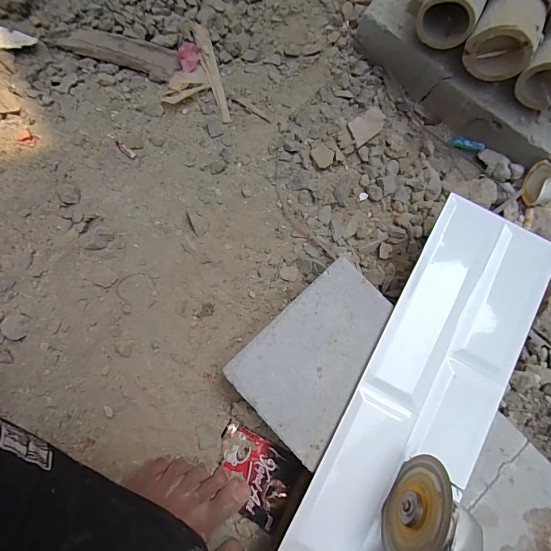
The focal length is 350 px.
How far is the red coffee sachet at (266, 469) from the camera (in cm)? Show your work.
Endpoints: (221, 433), (299, 478)
Real size ~ 11.2 cm
Apparent size = sqrt((299 - 221)**2 + (478 - 433)**2) = 90 px
Distance from the camera = focal length * real size / apparent size = 350 * 11.2 / 90 = 43.6 cm
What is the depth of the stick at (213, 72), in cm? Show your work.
Endpoints: (197, 23), (227, 123)
Real size ~ 16.0 cm
Apparent size = sqrt((227 - 197)**2 + (123 - 23)**2) = 104 px
Distance from the camera = focal length * real size / apparent size = 350 * 16.0 / 104 = 53.8 cm
